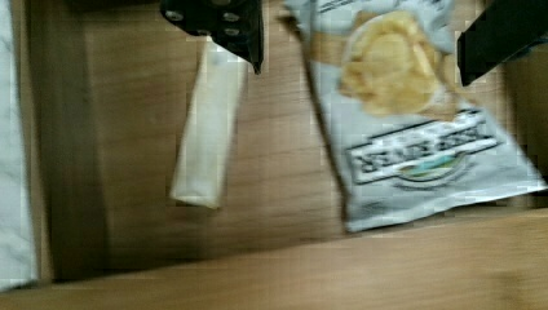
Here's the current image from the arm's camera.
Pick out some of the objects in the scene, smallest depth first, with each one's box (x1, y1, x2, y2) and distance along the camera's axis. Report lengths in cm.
1. white wrapped stick: [171, 40, 247, 208], 26.9 cm
2. silver chip bag: [286, 0, 545, 231], 27.0 cm
3. wooden drawer: [18, 0, 548, 282], 31.0 cm

